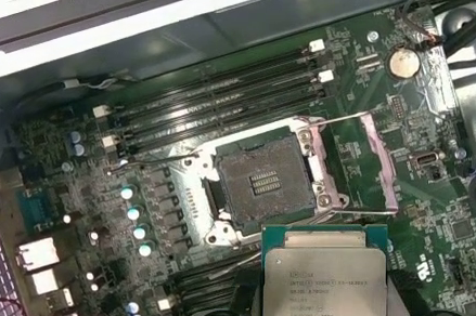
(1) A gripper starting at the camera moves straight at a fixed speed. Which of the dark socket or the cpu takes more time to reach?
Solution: the dark socket
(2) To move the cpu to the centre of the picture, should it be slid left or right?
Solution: left
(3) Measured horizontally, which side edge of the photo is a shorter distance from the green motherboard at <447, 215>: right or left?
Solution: right
